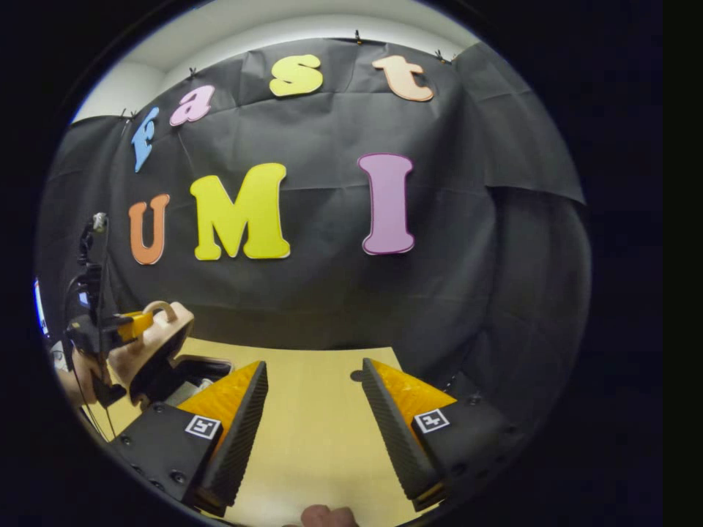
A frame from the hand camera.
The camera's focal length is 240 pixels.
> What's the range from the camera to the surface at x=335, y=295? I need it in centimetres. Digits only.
72.9
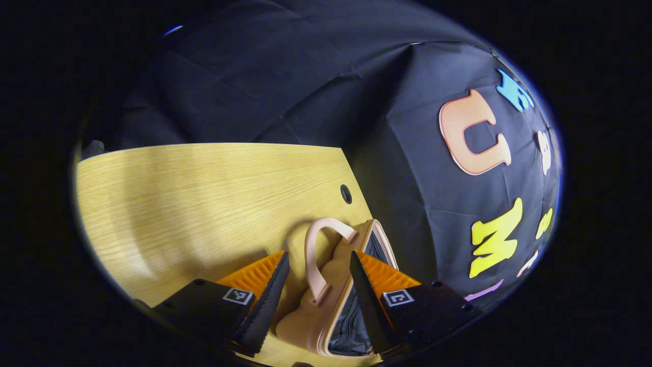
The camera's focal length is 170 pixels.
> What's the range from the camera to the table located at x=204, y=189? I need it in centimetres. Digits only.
9.3
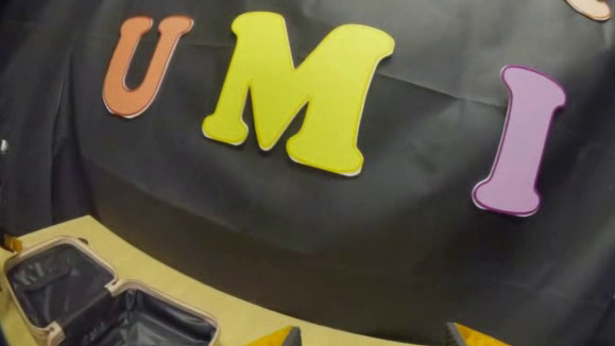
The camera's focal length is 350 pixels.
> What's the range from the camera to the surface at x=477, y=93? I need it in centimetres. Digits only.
57.9
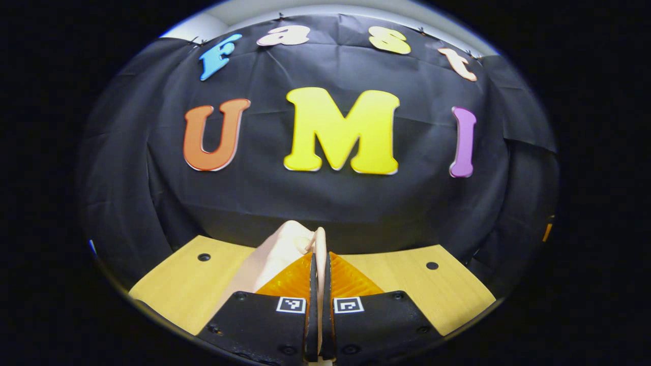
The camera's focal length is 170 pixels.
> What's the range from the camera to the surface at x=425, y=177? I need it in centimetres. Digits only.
44.2
